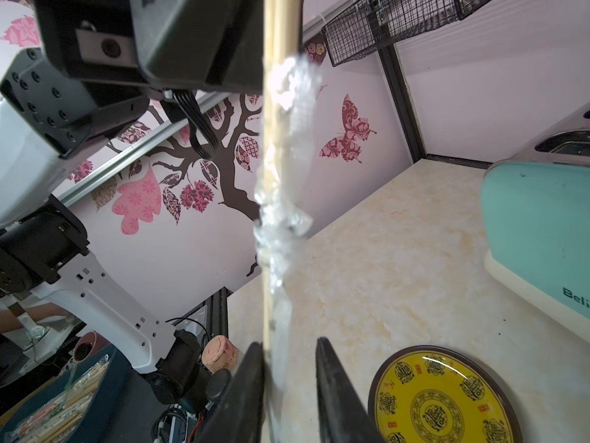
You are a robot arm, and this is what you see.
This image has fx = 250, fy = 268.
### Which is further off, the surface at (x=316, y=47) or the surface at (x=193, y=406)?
the surface at (x=316, y=47)

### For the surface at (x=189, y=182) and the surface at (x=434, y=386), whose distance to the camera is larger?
the surface at (x=189, y=182)

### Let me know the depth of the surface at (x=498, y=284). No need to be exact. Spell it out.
thirty-eight centimetres

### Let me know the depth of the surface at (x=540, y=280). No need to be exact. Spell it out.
thirty centimetres

